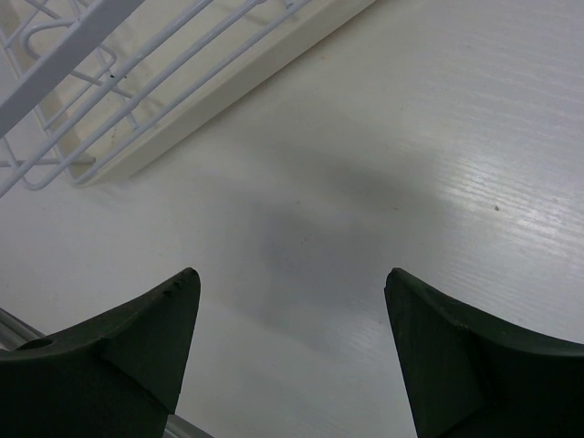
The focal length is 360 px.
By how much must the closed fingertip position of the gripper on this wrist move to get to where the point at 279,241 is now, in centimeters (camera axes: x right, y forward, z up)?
(-0.9, 9.0, 1.0)

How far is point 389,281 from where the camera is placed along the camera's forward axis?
0.145 meters

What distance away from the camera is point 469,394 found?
0.078 m

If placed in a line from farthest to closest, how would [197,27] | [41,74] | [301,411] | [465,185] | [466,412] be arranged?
[301,411] > [197,27] > [465,185] > [41,74] > [466,412]

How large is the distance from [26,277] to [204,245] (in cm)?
19.0

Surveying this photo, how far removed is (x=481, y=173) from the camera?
19.8cm

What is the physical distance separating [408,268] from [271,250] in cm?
8.8

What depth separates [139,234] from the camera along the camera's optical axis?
0.274 m

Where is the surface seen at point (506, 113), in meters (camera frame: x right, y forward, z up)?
(0.113, 0.191, 0.058)

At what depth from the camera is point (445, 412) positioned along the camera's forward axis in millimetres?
91

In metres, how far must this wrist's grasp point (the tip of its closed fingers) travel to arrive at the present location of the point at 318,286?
0.089

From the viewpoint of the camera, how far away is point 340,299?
23.0 cm

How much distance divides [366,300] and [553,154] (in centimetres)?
13.0

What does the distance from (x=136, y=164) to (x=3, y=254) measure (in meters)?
0.196

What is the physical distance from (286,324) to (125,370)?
168 millimetres

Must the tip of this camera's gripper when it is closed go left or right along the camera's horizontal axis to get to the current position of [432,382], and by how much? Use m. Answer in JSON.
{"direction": "right", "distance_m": 0.040}

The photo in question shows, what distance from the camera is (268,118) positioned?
9.13 inches

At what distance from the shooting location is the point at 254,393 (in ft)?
0.846

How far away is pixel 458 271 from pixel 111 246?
25.3 centimetres

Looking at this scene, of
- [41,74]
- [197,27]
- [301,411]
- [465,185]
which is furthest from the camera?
[301,411]

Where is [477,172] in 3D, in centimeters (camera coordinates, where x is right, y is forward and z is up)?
(10.1, 19.8, 2.7)

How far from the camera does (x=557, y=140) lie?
0.185m

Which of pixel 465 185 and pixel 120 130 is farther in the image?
pixel 120 130

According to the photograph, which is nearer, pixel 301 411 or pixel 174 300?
pixel 174 300

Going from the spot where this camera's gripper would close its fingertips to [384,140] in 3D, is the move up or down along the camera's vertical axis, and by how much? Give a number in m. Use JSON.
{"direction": "up", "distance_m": 0.071}

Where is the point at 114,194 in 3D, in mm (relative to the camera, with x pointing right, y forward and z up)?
(-142, 278, 21)
